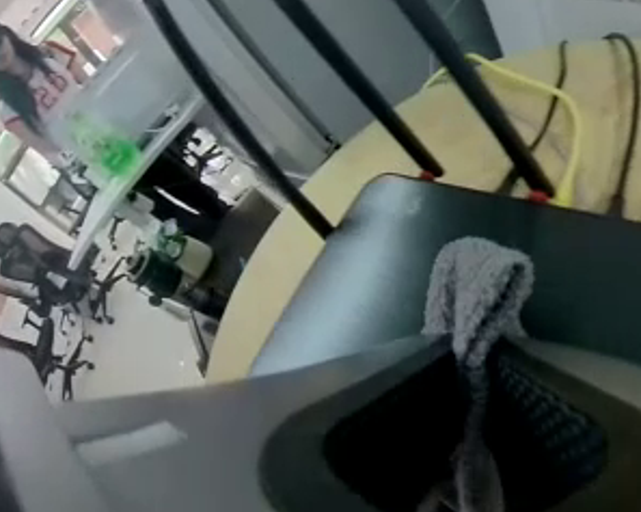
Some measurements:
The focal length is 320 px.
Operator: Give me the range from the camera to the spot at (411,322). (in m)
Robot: 0.159 m
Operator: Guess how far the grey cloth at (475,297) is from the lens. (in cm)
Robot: 9.5 cm
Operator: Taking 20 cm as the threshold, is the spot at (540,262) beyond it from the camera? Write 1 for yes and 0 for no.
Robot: 0
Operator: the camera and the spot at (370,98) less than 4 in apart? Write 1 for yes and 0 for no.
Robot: 0
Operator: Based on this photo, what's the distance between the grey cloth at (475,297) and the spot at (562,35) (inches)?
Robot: 14.6 in
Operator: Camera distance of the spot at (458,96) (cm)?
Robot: 27.8 cm
